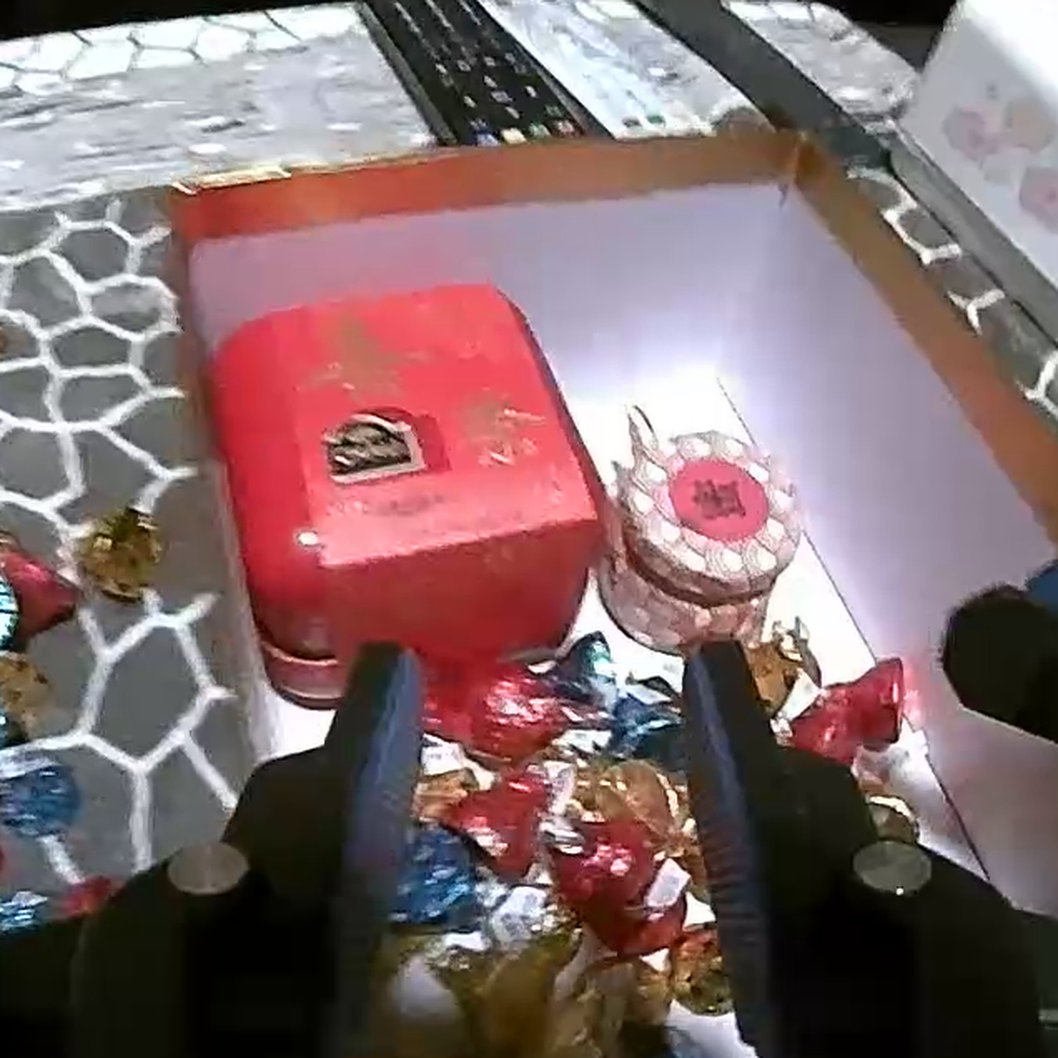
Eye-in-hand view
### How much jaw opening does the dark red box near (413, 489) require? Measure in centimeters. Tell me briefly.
7.2 cm or so.

